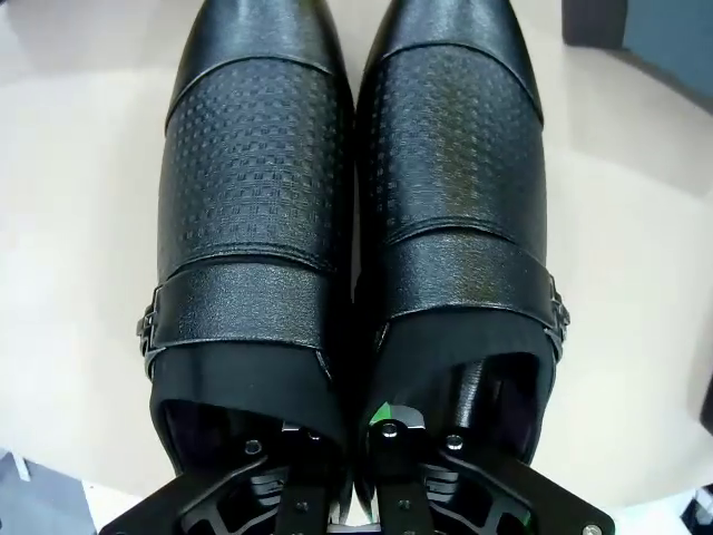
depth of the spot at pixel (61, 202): 20.8 cm
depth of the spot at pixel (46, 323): 22.4 cm
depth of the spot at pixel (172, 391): 10.5 cm
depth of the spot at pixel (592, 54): 21.4 cm
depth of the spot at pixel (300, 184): 12.4 cm
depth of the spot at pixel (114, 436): 24.5 cm
